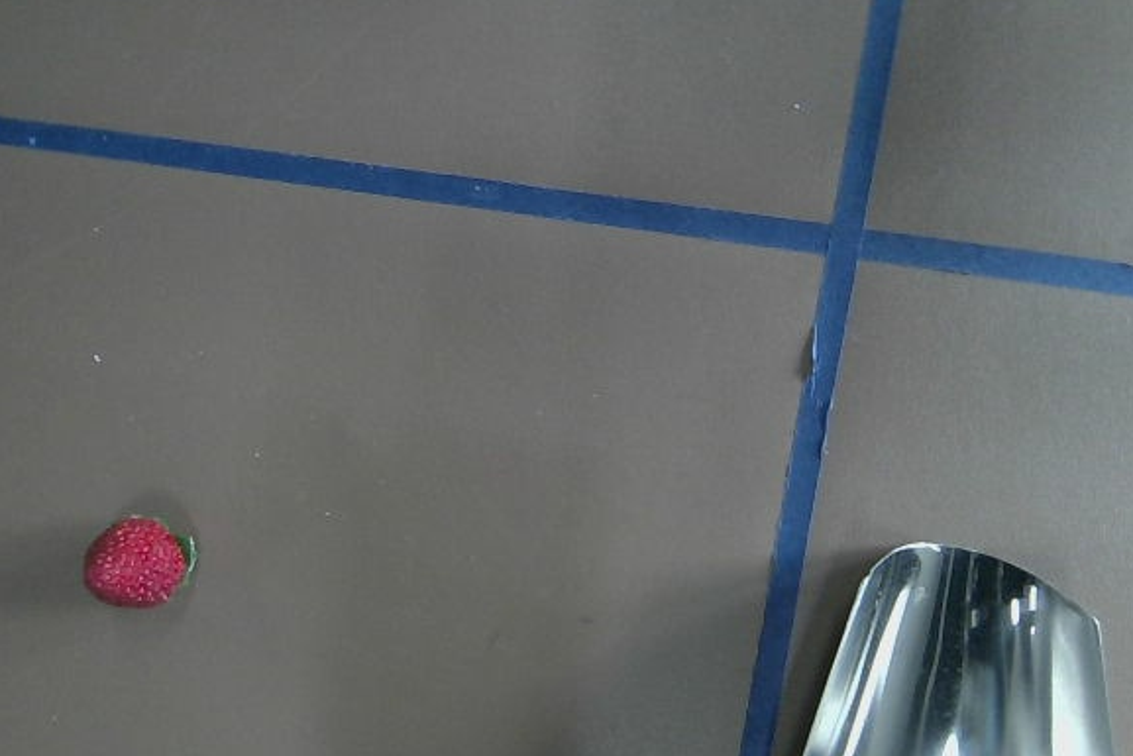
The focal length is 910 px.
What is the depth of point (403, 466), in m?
0.32
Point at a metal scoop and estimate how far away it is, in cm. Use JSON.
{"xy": [959, 741], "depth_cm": 27.8}
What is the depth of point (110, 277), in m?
0.33
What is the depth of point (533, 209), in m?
0.31
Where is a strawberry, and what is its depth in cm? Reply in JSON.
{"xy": [136, 562], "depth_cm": 30.1}
